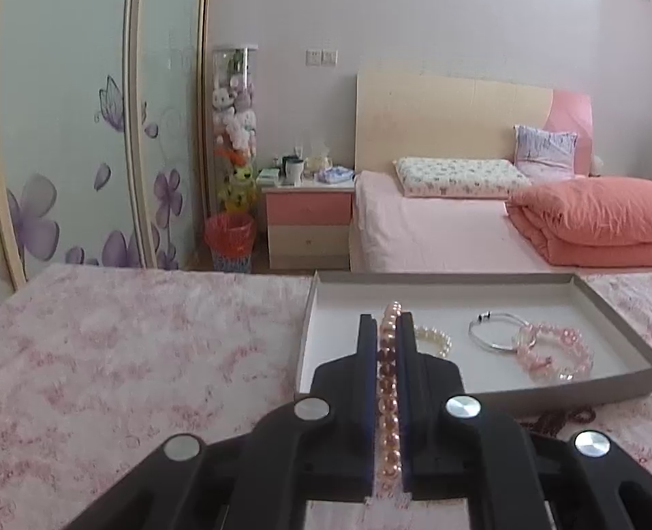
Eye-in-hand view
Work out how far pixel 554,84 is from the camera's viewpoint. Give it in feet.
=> 6.9 ft
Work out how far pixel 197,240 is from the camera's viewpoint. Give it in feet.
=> 7.6 ft
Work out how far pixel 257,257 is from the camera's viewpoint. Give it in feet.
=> 7.5 ft
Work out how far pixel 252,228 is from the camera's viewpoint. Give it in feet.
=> 7.0 ft
